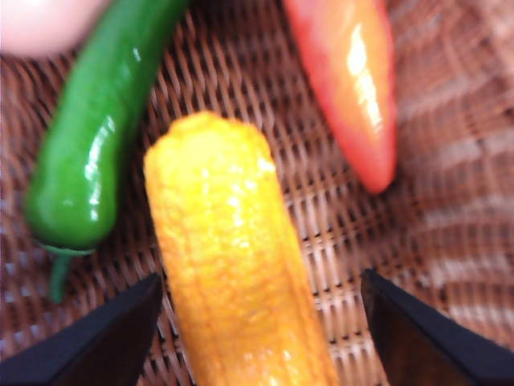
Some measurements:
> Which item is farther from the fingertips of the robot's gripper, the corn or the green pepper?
green pepper
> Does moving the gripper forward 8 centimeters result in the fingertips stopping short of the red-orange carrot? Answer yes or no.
no
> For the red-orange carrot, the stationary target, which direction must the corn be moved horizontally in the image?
right
